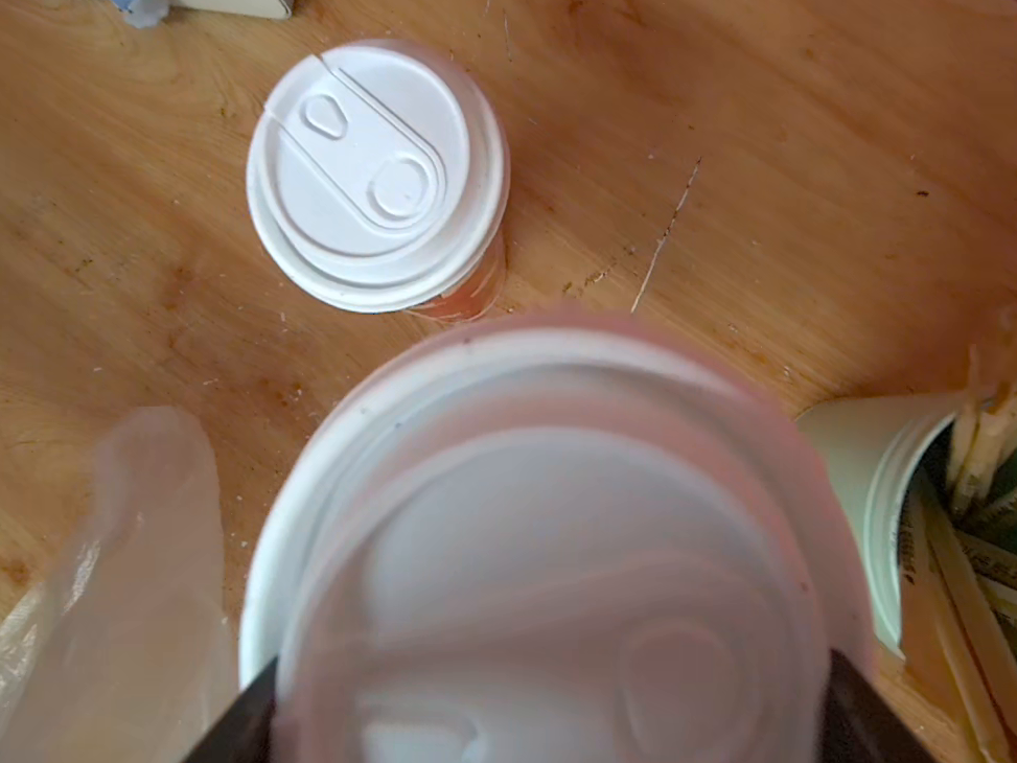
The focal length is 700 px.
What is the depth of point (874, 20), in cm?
42.9
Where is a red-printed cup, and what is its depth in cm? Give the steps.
Position in the image: (380, 152)
Edge pixels: (246, 177), (508, 184)
Size in the image = √((508 - 246)² + (184 - 177)²) = 262 px
Physical size ≈ 8.6 cm
Distance from the camera = focal length × physical size / size in the image = 700 × 8.6 / 262 = 23.0 cm
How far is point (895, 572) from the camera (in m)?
0.232
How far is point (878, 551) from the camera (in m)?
0.241
